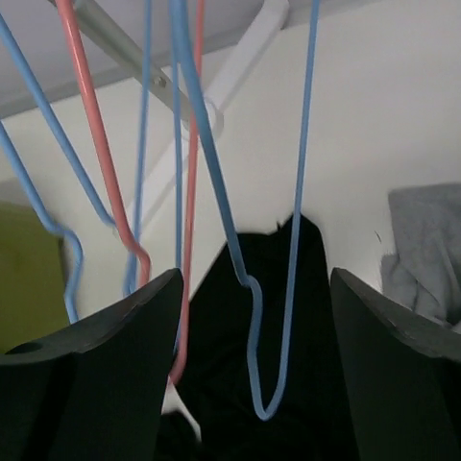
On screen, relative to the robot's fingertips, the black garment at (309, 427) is lower.
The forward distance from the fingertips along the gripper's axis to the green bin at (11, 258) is 173 millimeters.
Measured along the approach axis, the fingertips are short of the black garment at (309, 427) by 17 millimeters.
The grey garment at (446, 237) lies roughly 326 millimeters from the fingertips.
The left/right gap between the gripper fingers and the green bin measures 289 millimeters to the left.
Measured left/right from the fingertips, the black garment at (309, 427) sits 59 millimeters to the right.
